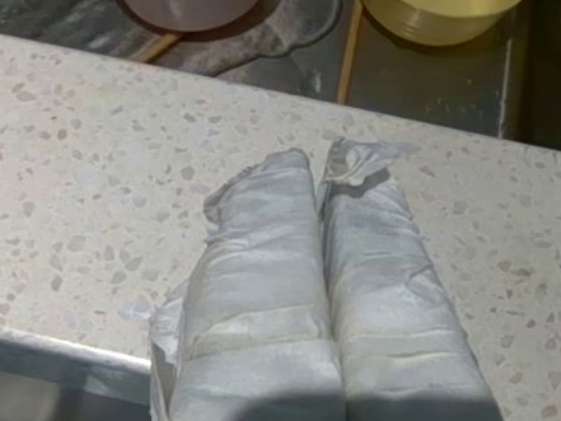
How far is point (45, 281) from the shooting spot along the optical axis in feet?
0.746

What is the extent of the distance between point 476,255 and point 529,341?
29mm

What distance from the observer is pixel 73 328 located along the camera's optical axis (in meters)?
0.222

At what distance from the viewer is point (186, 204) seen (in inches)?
9.57

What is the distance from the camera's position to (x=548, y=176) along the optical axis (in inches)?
10.12

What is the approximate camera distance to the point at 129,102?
25.6 cm

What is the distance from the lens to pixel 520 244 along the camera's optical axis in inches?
9.66

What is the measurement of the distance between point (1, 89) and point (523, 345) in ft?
0.570

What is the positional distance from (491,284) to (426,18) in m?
0.306

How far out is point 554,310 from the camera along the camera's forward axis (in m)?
0.237

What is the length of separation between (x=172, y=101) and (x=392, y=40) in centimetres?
32.0

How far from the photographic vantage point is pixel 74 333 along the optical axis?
0.222 m

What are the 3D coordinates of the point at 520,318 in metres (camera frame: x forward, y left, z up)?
(0.235, -0.068, -0.031)

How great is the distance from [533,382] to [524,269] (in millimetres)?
34

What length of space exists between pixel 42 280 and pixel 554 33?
1.265 ft

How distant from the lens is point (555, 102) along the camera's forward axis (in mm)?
485

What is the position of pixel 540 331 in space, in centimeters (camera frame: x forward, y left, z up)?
(23.4, -7.3, -3.4)

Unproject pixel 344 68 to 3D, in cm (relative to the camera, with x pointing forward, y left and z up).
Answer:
(53.6, -4.0, 9.2)
